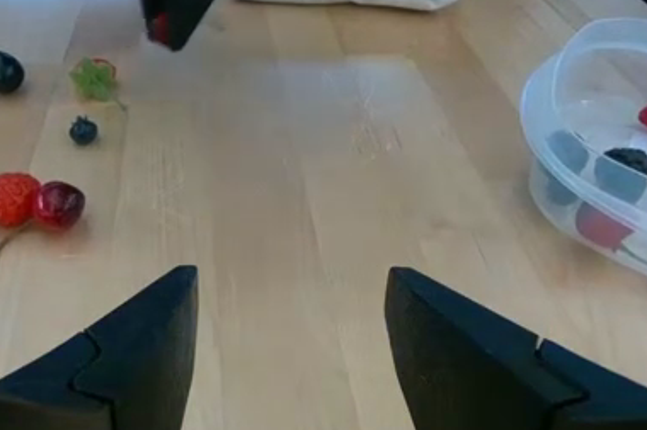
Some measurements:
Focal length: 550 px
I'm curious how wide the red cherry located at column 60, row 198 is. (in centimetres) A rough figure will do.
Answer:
2 centimeters
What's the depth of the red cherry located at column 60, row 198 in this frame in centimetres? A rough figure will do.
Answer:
24 centimeters
